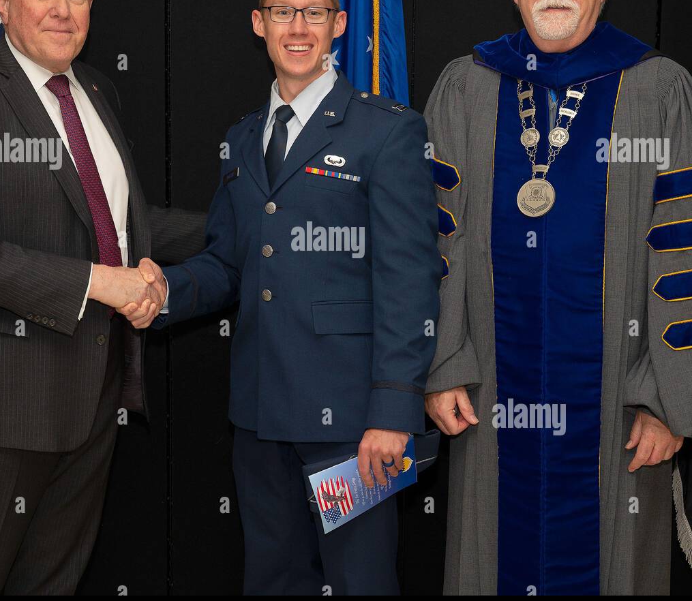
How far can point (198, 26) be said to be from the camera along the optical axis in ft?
11.7

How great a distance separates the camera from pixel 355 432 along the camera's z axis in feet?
8.73

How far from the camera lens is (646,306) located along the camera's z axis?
2703 millimetres

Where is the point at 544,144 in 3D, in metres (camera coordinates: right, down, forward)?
(0.61, -0.48, 2.70)

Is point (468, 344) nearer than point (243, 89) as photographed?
Yes

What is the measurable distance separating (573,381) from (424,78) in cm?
152

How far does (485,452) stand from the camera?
282 cm

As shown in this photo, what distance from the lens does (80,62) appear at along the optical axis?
3.09m

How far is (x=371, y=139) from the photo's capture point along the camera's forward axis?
2634 millimetres

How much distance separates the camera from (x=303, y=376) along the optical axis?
265 cm

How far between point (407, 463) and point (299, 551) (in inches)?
19.0

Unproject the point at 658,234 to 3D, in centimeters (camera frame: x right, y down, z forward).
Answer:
(93, -20, 263)

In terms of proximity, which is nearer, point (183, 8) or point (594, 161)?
point (594, 161)

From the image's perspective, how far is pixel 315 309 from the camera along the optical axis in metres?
2.63

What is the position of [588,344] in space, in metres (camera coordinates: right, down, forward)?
(0.74, 0.13, 2.71)

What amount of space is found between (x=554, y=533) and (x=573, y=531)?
6 centimetres

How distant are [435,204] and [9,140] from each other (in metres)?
1.29

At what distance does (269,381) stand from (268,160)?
0.70 m

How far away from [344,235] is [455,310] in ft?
1.39

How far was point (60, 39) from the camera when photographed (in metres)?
2.68

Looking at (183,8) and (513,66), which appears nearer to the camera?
(513,66)
